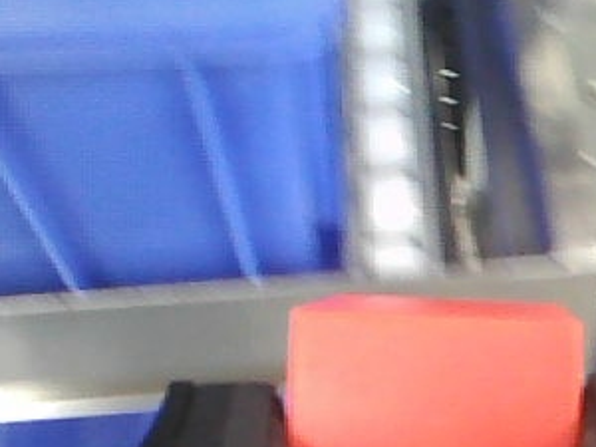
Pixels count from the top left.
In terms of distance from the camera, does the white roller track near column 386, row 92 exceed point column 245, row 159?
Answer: Yes.
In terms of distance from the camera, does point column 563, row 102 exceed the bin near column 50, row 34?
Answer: Yes.
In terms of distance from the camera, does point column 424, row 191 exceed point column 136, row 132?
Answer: Yes.
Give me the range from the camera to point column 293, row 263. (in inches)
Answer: About 16.0 in from the camera.
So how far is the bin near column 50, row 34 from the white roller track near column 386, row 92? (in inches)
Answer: Roughly 9.1 in in a straight line.
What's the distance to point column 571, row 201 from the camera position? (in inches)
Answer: 16.2 in from the camera.
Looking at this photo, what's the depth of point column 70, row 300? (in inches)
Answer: Approximately 15.3 in.
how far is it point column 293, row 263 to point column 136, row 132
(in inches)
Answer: Somewhere around 3.9 in.
